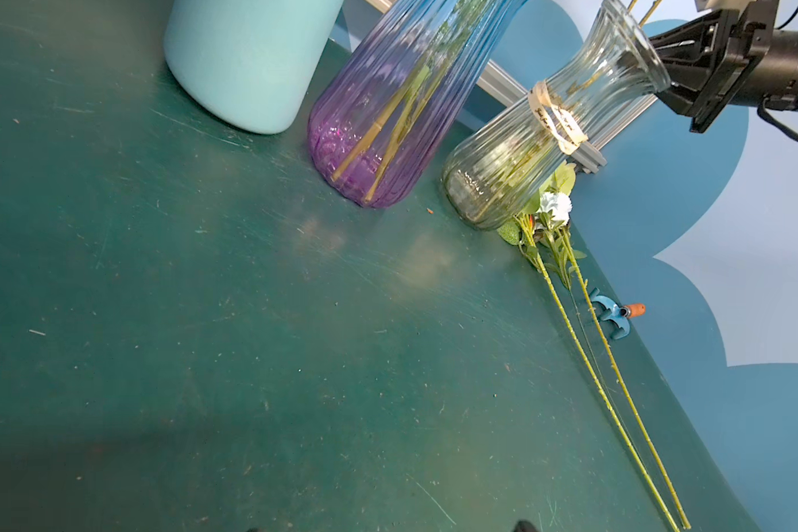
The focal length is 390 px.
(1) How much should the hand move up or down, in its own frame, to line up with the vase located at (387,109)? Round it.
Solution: It's 3 in up in the gripper's frame.
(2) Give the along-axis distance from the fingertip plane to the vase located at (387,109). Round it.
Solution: The vase located at (387,109) is 10 in ahead.
